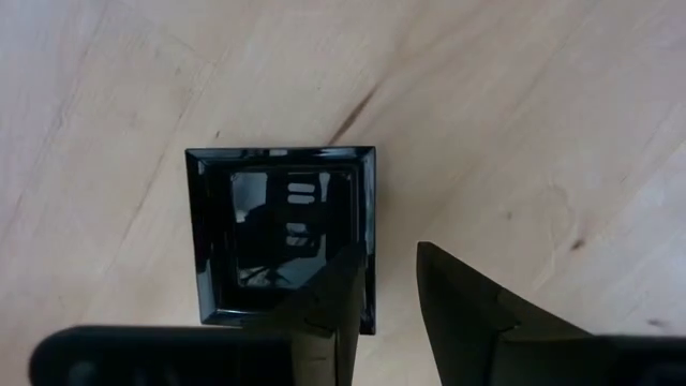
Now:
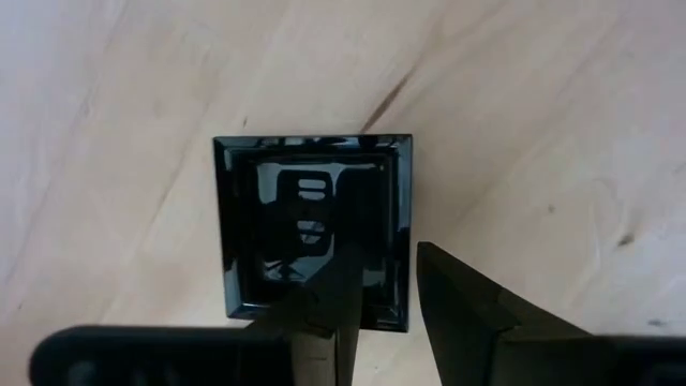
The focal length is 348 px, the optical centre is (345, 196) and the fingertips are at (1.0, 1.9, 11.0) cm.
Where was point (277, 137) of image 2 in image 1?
[249, 149]
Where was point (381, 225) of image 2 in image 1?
[349, 231]
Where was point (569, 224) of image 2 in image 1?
[526, 230]
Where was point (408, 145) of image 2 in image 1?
[372, 156]
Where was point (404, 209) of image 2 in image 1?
[370, 216]
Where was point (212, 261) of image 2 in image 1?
[186, 269]
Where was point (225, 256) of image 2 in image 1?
[197, 264]
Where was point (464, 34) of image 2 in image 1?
[426, 51]
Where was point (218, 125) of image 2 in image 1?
[191, 137]
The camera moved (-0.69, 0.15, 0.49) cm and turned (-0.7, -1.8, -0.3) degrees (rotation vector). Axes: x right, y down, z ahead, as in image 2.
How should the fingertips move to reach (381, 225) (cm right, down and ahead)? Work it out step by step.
Match in image 1: (349, 231)
Lens distortion: small
Without the rotation = (349, 231) rotated by (0.7, 1.8, 0.3) degrees = (360, 227)
Shift in x = 360 − 381 = -21 px
Pixels from centre = 360 − 345 = 15 px
Depth = (focal length × move right − pixels from centre × move ahead) ÷ shift = (348 × (-0.69) − 15 × 0.49) ÷ (-21) = (-240.12 − 7.35) ÷ (-21) = -247.47 ÷ (-21) = 11.8 cm
Right of the camera = (x − centre x) × depth ÷ focal length = (381 − 345) × 11.8 ÷ 348 = 1.2 cm
Down from the camera = (y − centre y) × depth ÷ focal length = (225 − 196) × 11.8 ÷ 348 = 1.0 cm
Offset = (right, down, depth) − fingertips = (1.2, 1.0, 11.8) − (1.0, 1.9, 11.0) = (0.2, -0.9, 0.8) cm
Is that point where the fingertips would close? maybe
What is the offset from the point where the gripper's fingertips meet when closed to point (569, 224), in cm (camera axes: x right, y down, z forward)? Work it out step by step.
Match in image 1: (526, 230)
Lens distortion: small
Without the rotation = (526, 230) rotated by (0.7, 1.8, 0.3) degrees = (540, 227)
Shift in x = 540 − 569 = -29 px
Pixels from centre = 540 − 345 = 195 px
Depth = (focal length × move right − pixels from centre × move ahead) ÷ shift = (348 × (-0.69) − 195 × 0.49) ÷ (-29) = (-240.12 − 95.55) ÷ (-29) = -335.67 ÷ (-29) = 11.6 cm
Right of the camera = (x − centre x) × depth ÷ focal length = (569 − 345) × 11.6 ÷ 348 = 7.5 cm
Down from the camera = (y − centre y) × depth ÷ focal length = (224 − 196) × 11.6 ÷ 348 = 0.9 cm
Offset = (right, down, depth) − fingertips = (7.5, 0.9, 11.6) − (1.0, 1.9, 11.0) = (6.5, -1.0, 0.6) cm
Is that point where the fingertips would close? no
